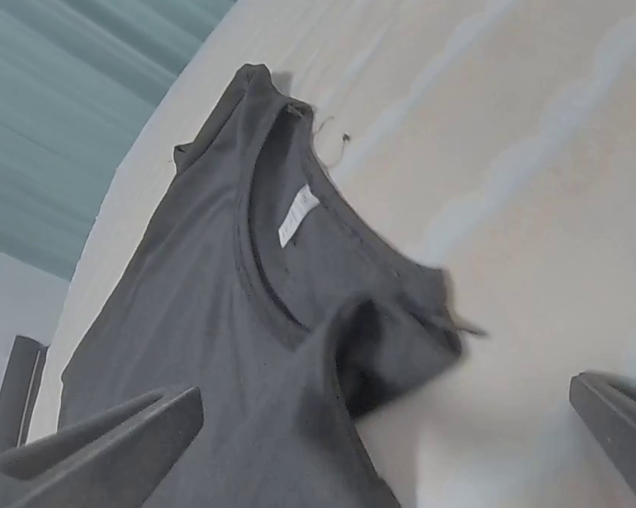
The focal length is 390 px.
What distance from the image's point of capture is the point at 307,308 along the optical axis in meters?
0.18

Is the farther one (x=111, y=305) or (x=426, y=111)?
(x=111, y=305)

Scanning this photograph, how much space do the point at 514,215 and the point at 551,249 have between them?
0.059ft

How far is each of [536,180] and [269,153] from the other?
0.584 ft

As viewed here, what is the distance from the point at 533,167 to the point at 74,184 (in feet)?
7.38

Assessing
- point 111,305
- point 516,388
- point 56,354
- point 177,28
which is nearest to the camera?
point 516,388

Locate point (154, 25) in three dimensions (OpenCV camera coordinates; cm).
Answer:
(-68.2, -87.4, 134.6)

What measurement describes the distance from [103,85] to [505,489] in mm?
1893

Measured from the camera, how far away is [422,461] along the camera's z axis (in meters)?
0.11

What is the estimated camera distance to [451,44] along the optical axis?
0.539ft

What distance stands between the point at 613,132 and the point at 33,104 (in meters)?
2.10

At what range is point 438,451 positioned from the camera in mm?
107

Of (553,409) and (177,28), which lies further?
(177,28)

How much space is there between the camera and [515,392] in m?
0.10

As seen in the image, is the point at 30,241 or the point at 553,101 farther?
the point at 30,241

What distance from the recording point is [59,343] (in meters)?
0.88

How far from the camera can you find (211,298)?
9.80 inches

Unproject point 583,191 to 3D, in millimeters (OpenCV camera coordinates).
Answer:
(77, -16, 96)

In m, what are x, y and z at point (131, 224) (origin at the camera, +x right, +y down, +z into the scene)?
(-0.312, -0.042, 0.630)

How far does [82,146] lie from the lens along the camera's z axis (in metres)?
1.72

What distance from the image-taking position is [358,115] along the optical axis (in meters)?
0.20

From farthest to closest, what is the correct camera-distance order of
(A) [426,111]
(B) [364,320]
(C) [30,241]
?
1. (C) [30,241]
2. (A) [426,111]
3. (B) [364,320]

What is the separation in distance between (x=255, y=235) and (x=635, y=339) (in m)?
0.19
